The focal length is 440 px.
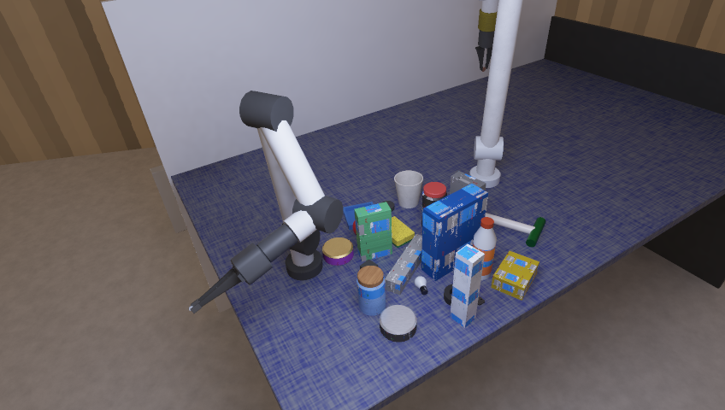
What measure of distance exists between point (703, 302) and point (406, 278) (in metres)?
1.647

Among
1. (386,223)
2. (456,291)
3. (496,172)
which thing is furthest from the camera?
(496,172)

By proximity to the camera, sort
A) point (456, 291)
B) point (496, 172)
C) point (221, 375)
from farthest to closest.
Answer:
point (221, 375) > point (496, 172) > point (456, 291)

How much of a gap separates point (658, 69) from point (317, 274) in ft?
5.749

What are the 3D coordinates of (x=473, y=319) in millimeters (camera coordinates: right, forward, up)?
(256, 1025, -263)

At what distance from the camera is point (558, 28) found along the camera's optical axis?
224.9 centimetres

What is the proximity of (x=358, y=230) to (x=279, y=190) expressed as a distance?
0.821 ft

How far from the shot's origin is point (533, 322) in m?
1.929

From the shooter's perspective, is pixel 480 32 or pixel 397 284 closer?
pixel 397 284

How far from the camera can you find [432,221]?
1041 mm

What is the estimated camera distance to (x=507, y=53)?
115.1 cm

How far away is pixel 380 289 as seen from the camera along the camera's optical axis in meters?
1.010

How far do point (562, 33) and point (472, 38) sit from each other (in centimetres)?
54.1

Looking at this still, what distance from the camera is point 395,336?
38.57 inches

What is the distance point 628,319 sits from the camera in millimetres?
1911

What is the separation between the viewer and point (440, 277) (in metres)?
1.140

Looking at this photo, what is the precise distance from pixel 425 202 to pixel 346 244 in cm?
24.7

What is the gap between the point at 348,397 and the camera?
0.896 m

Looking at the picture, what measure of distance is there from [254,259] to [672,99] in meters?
1.935

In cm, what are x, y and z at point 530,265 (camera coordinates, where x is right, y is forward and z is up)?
(41.7, 110.2, -15.0)

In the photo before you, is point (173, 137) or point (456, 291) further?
point (173, 137)

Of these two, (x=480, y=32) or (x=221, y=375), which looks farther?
(x=221, y=375)

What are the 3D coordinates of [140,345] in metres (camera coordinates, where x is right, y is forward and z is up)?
(-0.976, 1.953, -0.619)
